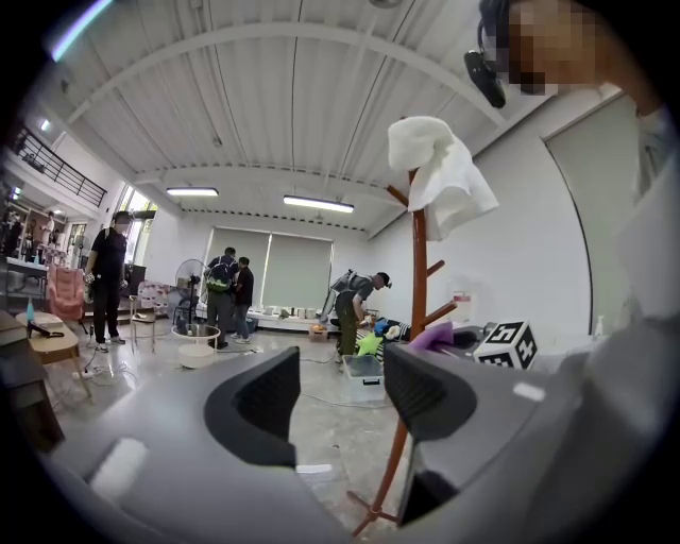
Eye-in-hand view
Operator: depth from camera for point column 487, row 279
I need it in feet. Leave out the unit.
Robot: 4.2
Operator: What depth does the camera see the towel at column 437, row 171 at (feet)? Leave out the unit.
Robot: 0.9
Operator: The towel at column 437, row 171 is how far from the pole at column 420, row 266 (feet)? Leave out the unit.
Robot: 0.7
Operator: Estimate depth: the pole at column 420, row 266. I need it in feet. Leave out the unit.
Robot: 1.2
